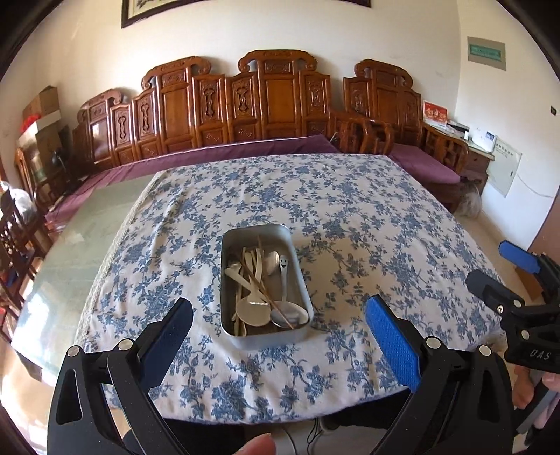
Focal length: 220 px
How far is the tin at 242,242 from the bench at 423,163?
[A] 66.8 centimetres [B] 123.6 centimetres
B
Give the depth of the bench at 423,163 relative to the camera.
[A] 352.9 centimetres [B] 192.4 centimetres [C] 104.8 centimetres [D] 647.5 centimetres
C
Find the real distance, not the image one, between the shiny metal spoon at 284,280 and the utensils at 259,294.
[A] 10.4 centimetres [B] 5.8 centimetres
B
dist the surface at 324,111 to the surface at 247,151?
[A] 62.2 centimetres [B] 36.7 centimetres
A
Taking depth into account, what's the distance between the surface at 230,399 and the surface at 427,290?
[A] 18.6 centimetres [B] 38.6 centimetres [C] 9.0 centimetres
B
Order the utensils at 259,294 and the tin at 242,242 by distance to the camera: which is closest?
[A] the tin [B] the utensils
B
